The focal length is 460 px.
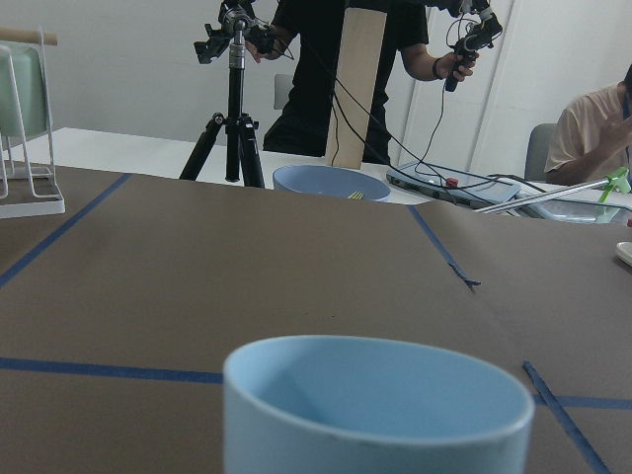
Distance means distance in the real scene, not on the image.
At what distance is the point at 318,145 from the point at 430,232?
38.71 inches

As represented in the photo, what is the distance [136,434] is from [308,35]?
1488mm

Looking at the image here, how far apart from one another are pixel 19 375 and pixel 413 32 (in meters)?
1.61

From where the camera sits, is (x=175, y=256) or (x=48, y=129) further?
(x=48, y=129)

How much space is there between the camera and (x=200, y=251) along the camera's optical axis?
0.45 metres

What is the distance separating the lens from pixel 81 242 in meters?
0.43

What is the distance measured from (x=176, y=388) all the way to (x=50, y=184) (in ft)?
1.23

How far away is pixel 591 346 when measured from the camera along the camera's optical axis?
0.39 m

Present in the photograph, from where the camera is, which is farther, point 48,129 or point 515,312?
point 48,129

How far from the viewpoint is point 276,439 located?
0.10m

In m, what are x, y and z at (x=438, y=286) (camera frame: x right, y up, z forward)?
(0.119, -0.046, 0.448)

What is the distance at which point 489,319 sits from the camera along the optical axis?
1.324ft

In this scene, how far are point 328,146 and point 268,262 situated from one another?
0.86 meters

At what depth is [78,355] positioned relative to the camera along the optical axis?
293 mm

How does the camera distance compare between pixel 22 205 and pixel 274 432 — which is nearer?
pixel 274 432

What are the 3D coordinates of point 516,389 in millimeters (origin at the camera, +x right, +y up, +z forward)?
(78, -59, 179)

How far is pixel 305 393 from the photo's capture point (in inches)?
6.46

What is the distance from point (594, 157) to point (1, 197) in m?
1.67

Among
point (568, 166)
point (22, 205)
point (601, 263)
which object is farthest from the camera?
point (568, 166)

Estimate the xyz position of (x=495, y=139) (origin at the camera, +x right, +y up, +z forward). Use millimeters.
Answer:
(996, 558, 2561)

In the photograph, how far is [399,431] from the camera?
0.517 feet

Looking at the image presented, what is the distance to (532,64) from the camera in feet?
7.95

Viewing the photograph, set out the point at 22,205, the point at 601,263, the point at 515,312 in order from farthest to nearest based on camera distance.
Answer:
the point at 601,263, the point at 22,205, the point at 515,312
